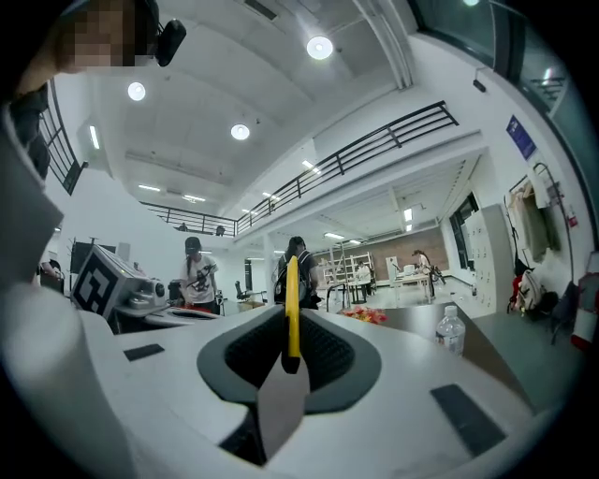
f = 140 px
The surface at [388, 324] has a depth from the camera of fifty-eight centimetres.
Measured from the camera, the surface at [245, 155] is four hundred eighty-three centimetres away.
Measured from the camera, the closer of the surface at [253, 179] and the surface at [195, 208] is the surface at [253, 179].
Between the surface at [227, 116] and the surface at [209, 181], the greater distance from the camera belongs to the surface at [209, 181].
